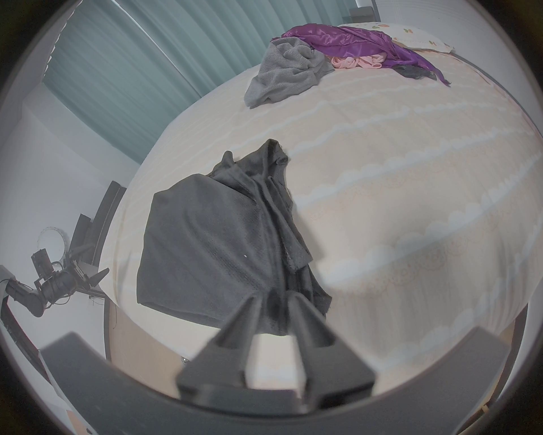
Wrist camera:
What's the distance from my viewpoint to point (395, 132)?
5.0 inches
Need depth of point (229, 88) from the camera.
23.5 inches
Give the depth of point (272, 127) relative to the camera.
8.9 inches
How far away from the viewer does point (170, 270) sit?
7.8 inches
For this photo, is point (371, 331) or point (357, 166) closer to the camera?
point (371, 331)
